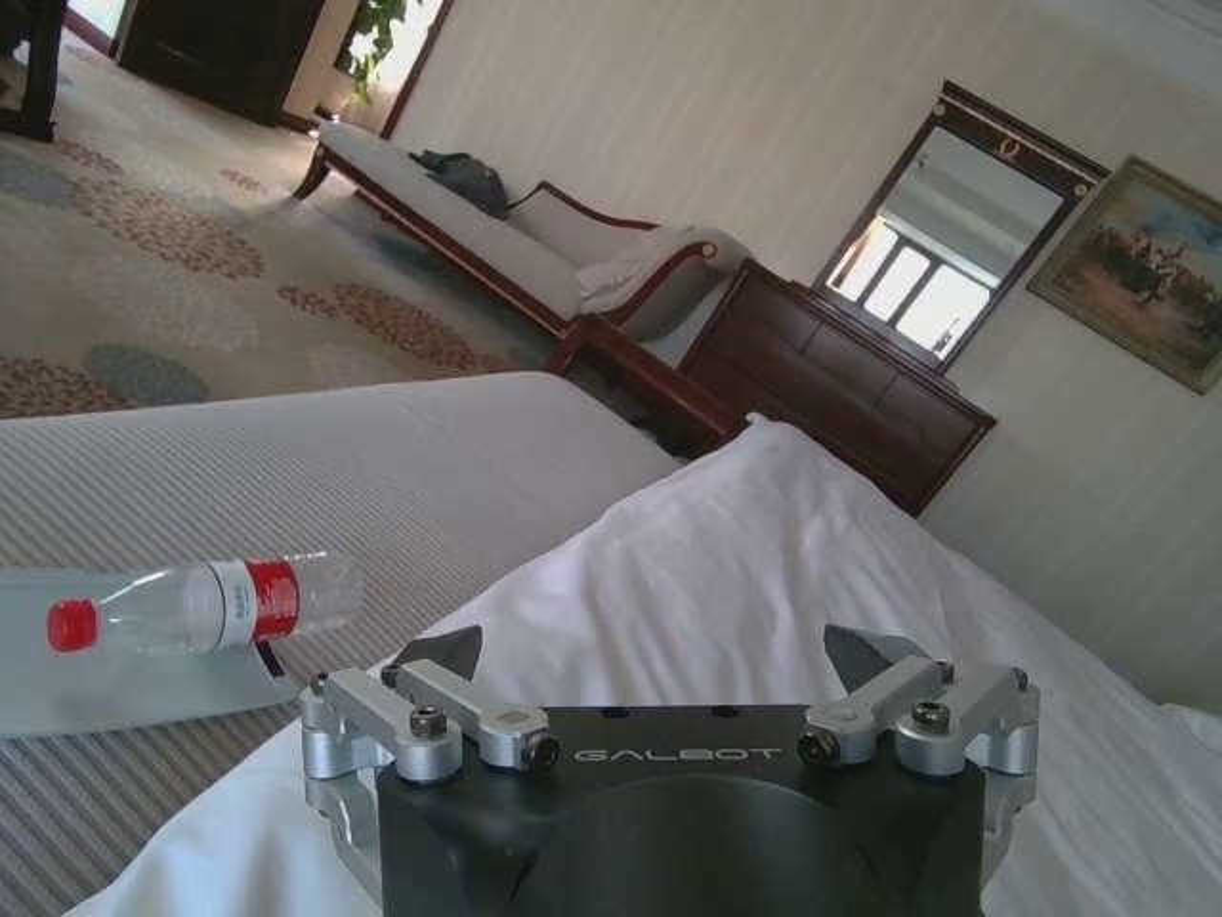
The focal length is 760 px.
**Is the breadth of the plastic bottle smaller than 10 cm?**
Yes

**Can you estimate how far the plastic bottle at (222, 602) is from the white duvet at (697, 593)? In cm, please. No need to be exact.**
About 38 cm

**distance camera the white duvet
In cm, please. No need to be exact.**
About 67 cm

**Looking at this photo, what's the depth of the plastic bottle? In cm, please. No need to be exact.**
About 52 cm

